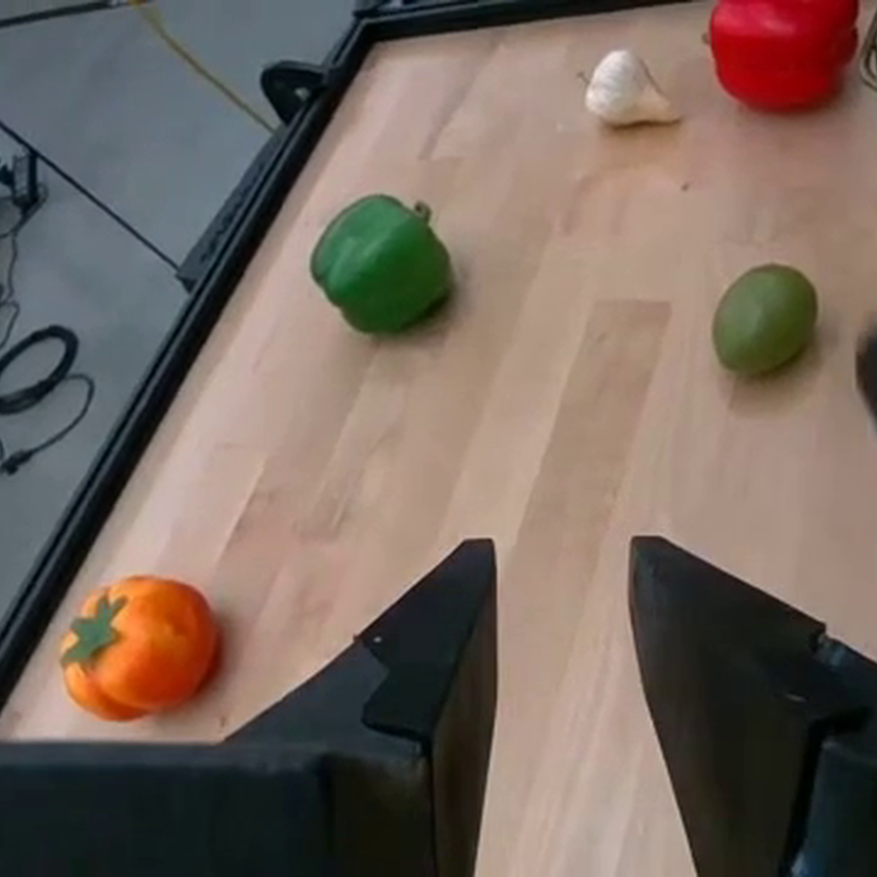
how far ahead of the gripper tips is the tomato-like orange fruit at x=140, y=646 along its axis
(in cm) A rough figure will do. about 25 cm
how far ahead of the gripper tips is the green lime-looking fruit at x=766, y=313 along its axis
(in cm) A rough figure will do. about 30 cm
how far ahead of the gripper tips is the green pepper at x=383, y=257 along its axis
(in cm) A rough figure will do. about 40 cm
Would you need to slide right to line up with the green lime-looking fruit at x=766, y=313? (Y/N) Y
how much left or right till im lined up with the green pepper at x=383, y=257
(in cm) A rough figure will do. left by 7 cm
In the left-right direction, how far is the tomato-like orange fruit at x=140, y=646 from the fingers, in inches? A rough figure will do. left by 8 in
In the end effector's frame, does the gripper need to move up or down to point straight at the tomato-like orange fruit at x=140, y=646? down
